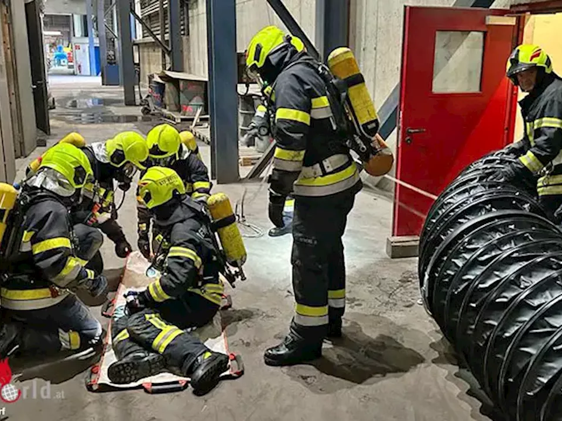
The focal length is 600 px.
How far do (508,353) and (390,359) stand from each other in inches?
48.1

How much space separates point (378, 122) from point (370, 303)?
138cm

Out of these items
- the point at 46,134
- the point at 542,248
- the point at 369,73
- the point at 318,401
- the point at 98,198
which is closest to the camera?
the point at 542,248

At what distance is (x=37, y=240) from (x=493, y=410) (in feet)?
7.65

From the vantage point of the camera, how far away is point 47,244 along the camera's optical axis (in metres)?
2.96

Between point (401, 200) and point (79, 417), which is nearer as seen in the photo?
point (79, 417)

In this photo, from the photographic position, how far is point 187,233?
10.4 feet

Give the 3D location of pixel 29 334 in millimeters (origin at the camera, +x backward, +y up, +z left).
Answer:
(-3178, -645, 1308)

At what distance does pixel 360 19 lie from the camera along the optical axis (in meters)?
7.17

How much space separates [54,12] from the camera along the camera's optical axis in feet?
101

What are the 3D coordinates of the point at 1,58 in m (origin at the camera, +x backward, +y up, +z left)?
(-7.22, 1.79, 3.30)

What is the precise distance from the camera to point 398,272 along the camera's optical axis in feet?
14.8

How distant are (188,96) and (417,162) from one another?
8179 millimetres

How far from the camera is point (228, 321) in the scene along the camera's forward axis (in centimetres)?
372

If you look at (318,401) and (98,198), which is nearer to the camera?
(318,401)

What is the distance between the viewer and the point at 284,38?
3.13 metres

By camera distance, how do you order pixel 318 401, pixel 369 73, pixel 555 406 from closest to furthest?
pixel 555 406 < pixel 318 401 < pixel 369 73

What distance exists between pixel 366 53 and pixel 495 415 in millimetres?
5255

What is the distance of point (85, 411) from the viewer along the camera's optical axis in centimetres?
278

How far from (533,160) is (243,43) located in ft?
31.5

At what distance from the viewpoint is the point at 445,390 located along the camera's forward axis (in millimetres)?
2948

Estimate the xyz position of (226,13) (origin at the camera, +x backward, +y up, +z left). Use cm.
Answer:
(-672, 220, 61)
